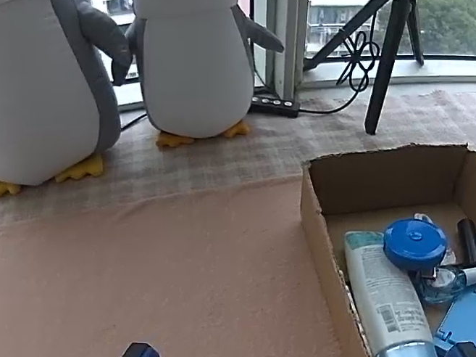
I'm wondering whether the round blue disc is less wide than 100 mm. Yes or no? yes
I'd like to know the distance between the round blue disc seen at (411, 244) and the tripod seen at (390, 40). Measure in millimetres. I'd say 260 mm.
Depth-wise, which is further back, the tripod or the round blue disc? The tripod, it's more distant.
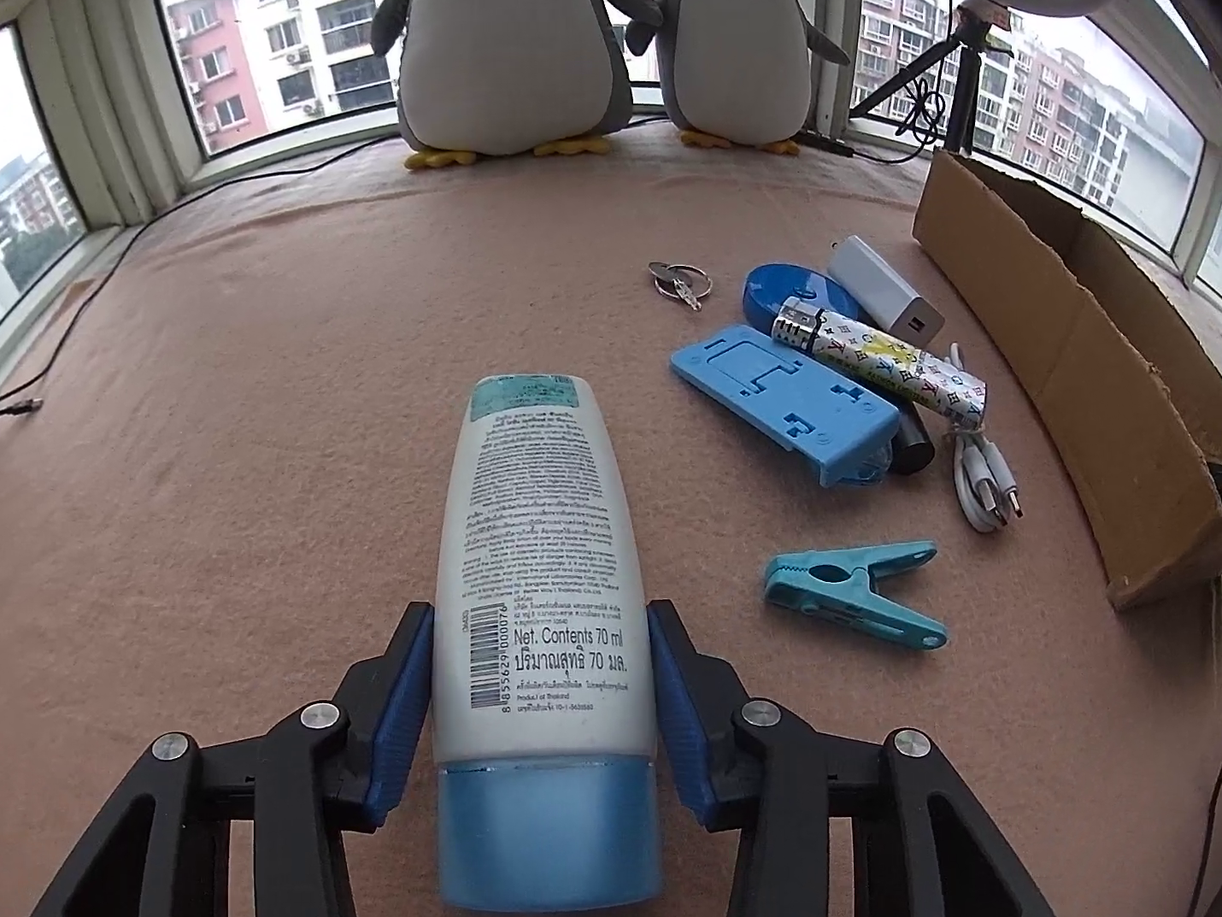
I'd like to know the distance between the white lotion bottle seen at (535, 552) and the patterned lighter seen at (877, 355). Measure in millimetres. I'd say 126 mm.
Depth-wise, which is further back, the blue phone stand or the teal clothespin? The blue phone stand, it's more distant.
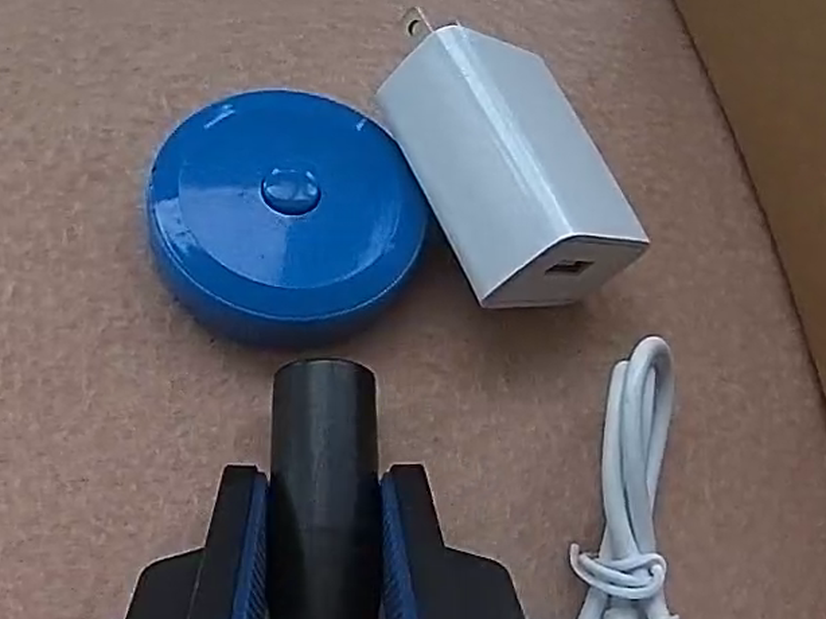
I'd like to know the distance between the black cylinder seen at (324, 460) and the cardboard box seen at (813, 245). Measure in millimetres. I'd say 113 mm.
